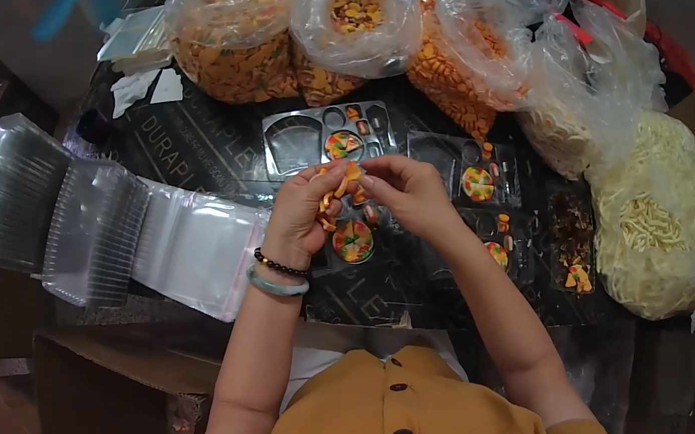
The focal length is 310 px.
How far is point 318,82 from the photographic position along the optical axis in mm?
459

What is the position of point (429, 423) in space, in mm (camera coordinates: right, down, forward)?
(74, 179, 219)

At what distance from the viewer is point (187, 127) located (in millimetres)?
474

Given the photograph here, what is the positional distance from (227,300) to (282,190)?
0.18 metres

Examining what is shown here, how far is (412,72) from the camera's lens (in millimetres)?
462

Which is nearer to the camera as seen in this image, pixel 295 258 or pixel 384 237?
pixel 295 258

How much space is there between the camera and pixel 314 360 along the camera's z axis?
18.03 inches

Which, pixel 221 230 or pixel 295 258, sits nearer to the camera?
pixel 295 258

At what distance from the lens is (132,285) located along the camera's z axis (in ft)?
1.28

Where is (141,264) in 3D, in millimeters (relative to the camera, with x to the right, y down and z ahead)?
(-321, 67, 399)

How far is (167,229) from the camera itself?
0.41m

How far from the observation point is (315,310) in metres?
0.40

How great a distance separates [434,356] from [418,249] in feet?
0.57

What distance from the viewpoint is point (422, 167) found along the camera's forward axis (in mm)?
305

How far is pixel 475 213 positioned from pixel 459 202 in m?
0.03

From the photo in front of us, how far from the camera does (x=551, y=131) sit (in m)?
0.41

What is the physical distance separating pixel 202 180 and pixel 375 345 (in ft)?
1.29

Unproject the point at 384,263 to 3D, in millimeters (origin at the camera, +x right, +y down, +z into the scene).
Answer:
(52, 64, 424)

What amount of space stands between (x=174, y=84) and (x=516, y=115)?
2.132 feet

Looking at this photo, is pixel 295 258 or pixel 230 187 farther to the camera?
pixel 230 187

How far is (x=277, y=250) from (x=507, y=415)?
0.28 m
